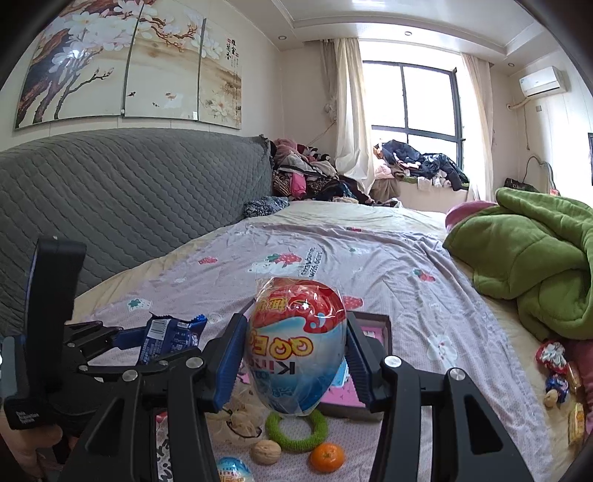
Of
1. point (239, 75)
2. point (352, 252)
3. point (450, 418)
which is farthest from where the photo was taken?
point (239, 75)

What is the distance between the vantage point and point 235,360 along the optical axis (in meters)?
0.089

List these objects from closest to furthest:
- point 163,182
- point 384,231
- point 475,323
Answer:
1. point 475,323
2. point 163,182
3. point 384,231

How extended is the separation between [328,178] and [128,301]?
2.002 metres

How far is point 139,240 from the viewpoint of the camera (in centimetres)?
75.4

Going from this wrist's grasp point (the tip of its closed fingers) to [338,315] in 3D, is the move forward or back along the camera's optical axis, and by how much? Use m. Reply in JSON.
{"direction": "back", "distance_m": 0.028}

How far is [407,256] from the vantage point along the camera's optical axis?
0.714 metres

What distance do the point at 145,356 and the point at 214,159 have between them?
129.6 cm

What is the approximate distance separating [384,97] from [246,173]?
2.740 meters

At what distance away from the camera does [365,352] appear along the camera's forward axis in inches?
3.16

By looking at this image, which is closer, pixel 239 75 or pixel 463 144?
pixel 239 75

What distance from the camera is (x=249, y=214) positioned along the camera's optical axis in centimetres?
144.5

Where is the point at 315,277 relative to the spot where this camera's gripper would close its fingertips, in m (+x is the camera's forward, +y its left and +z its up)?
(0.510, -0.057, -0.014)

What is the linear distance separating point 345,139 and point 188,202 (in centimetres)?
202.4

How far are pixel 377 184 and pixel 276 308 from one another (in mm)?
2735

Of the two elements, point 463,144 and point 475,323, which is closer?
point 475,323

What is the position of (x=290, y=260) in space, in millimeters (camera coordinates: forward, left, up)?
(743, 14, -3)

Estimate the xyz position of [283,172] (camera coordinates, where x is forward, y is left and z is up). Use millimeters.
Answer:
(2005, 99, 802)

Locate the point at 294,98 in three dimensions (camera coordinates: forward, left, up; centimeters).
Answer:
(244.8, 0.4, 210.8)

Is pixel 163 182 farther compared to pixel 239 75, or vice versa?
pixel 239 75

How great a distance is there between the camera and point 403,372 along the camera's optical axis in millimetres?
64

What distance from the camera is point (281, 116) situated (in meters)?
2.496

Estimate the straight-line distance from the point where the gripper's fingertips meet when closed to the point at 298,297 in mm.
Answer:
32

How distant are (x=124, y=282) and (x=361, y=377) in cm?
78.7

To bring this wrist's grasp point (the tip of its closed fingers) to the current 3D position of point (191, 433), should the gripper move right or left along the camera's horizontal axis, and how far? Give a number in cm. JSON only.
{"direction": "left", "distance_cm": 2.8}

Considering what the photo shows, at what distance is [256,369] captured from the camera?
0.092 m

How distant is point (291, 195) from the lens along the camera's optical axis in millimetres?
1897
